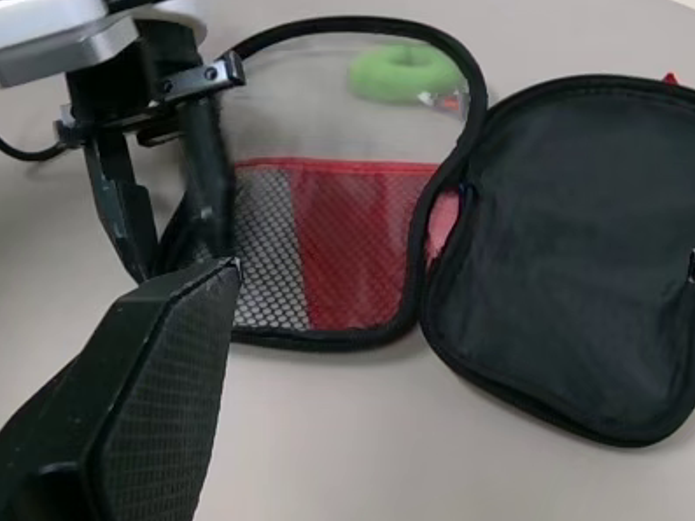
The distance between the lens and the case at <543, 254> is 31.6 centimetres.
The range from the camera to point <667, 243> is 31.9 centimetres.
Comparing point <351, 378> with point <421, 27>, the nearer to the camera is point <351, 378>.
From the look of it, point <195, 409> is 8.6 centimetres from the camera.
The estimated distance from the case at <543, 254> to point <195, 409> is 25.6 centimetres.
Of the two, point <503, 284> and point <589, 70>, the farther is point <589, 70>.
